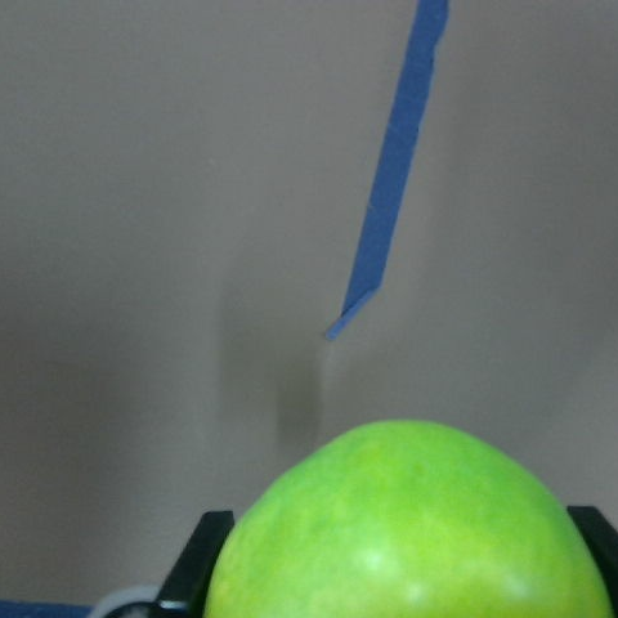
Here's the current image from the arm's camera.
the green apple at pixel column 407, row 520 separation from fingertips (mm)	42
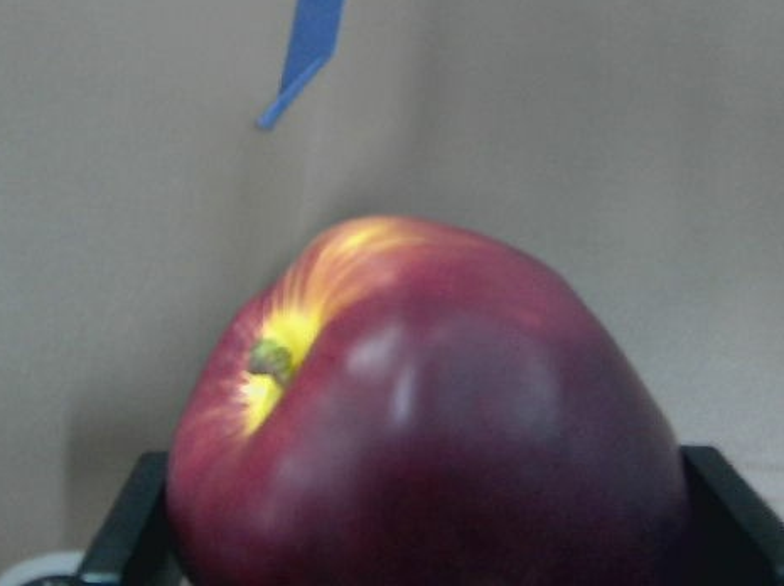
the red apple at pixel column 415, row 416 separation from fingertips (mm)	53
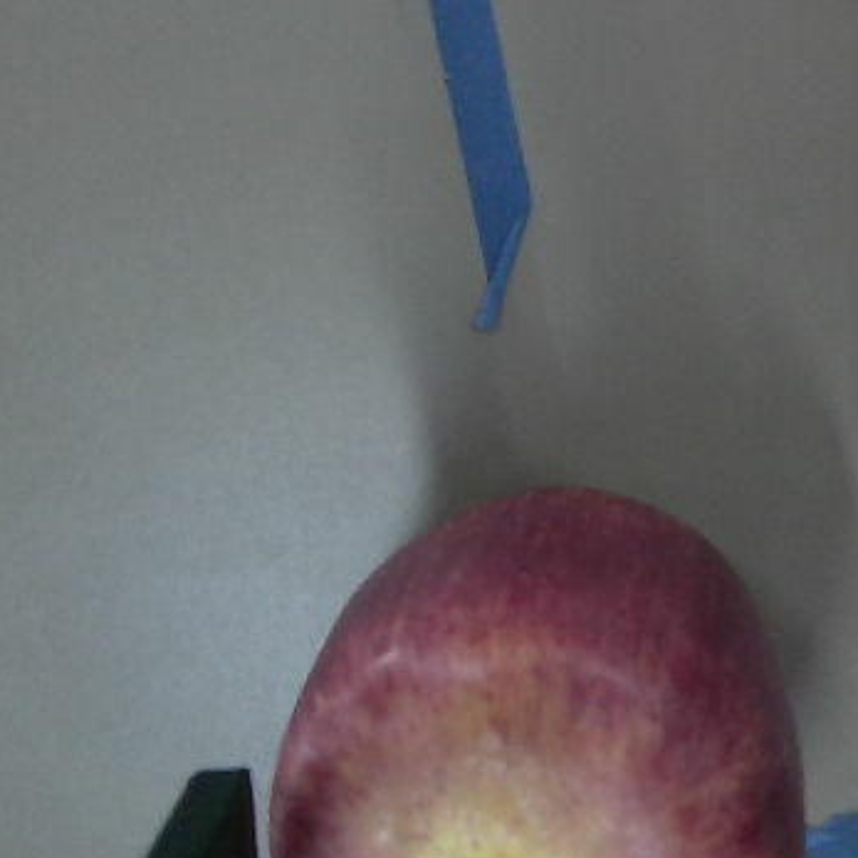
the red apple at pixel column 537, row 772 separation from fingertips (mm)	30
